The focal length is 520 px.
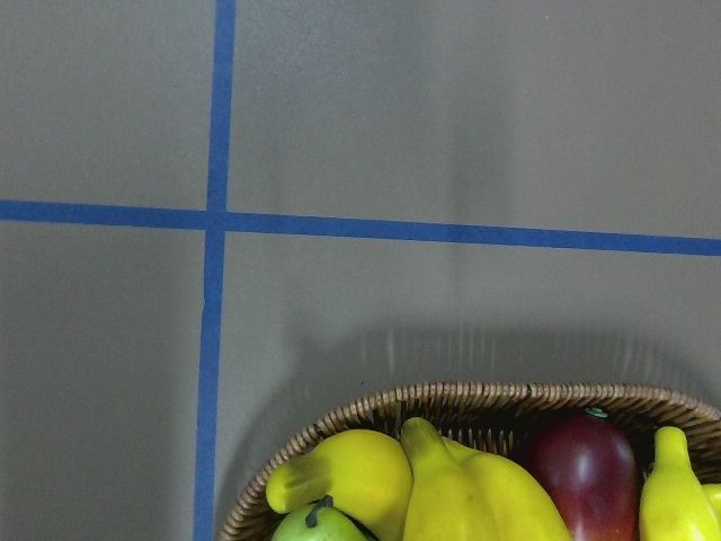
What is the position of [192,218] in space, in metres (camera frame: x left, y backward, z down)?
(0.087, -0.269, -0.026)

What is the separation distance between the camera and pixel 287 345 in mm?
279

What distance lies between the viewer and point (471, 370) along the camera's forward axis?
11.49 inches

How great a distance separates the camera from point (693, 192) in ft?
0.996

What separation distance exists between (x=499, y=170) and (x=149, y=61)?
0.193m

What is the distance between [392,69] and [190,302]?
0.537 feet

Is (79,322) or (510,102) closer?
(79,322)

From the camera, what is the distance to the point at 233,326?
275mm

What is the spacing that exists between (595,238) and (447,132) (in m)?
0.105

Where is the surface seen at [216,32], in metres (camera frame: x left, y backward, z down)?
(0.074, -0.267, -0.121)

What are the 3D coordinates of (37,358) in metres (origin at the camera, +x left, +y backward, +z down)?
(0.164, -0.263, 0.046)

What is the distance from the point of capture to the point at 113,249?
265 mm

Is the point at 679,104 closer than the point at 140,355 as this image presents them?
No

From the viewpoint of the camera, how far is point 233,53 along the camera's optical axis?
0.268m

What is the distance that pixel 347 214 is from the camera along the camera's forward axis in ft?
0.916

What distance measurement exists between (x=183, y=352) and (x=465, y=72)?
0.699ft

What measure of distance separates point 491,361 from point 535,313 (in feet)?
0.121

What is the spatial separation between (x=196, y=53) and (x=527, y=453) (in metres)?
0.262

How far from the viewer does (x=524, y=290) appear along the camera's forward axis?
11.56 inches

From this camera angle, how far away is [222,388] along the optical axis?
0.275m
